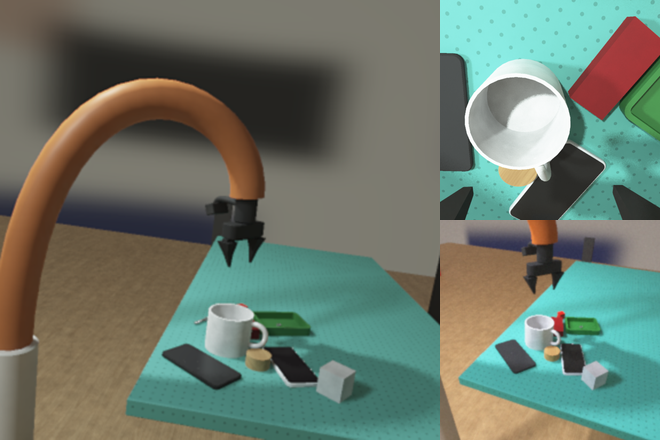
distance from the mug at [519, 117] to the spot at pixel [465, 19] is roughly 4.8 inches
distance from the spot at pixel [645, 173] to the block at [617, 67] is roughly 6.3 inches
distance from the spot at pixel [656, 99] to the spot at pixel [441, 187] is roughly 11.7 inches
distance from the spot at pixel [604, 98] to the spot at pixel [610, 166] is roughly 4.2 inches
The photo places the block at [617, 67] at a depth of 9.4 inches.
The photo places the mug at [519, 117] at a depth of 10.8 inches.
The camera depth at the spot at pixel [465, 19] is 9.3 inches.
